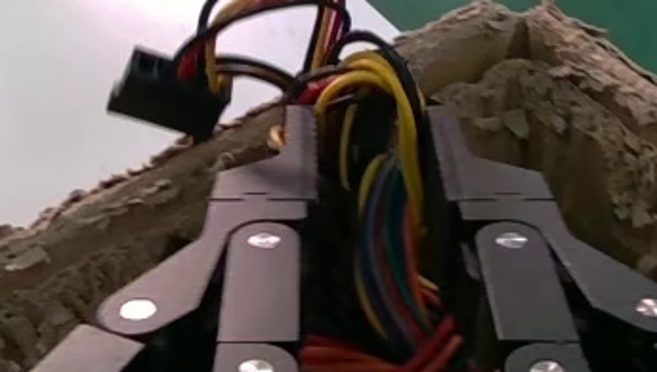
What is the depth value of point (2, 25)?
671 mm.
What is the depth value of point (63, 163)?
564 mm.
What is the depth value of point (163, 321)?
102 mm.
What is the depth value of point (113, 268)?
178 mm.
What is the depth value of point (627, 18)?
1664 mm.
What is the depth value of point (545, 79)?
203 mm.
